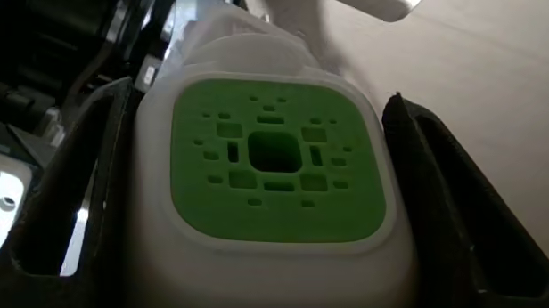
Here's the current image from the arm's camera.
<question>In this picture, how far from the camera is the repellent at pixel 269,209? Tell me briefly.</question>
<answer>85mm or so.</answer>
<question>In this picture, how far from the camera is the spot at pixel 189,254? Tell me briefly.</question>
<answer>81mm or so.</answer>
<question>In this picture, how far from the camera is the spot at pixel 482,102? Tell me briefly.</question>
<answer>1153mm or so.</answer>
<question>In this picture, how far from the camera is the spot at pixel 443,25? Tell me briefly.</question>
<answer>1100mm or so.</answer>
